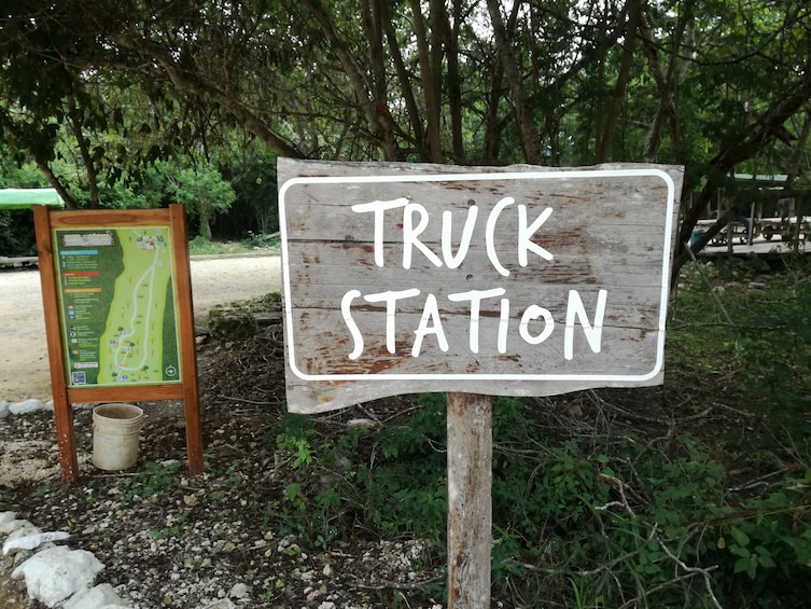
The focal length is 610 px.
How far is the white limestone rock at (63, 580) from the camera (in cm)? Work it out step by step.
Opposite edges: (29, 597), (91, 552)
True size ≈ 30.4 cm
Size in pixels = √((91 − 29)² + (597 − 552)²) = 77 px
Distance = focal length × true size ÷ size in pixels = 610 × 30.4 ÷ 77 = 240.8 cm
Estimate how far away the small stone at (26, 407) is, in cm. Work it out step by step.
Opposite edges: (9, 411), (49, 404)
True size ≈ 29.7 cm
Size in pixels = √((49 − 9)² + (411 − 404)²) = 41 px
Distance = focal length × true size ÷ size in pixels = 610 × 29.7 ÷ 41 = 441.9 cm
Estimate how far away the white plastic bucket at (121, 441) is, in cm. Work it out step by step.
Opposite edges: (118, 403), (118, 471)
True size ≈ 39.5 cm
Size in pixels = 471 − 403 = 68 px
Distance = focal length × true size ÷ size in pixels = 610 × 39.5 ÷ 68 = 354.3 cm
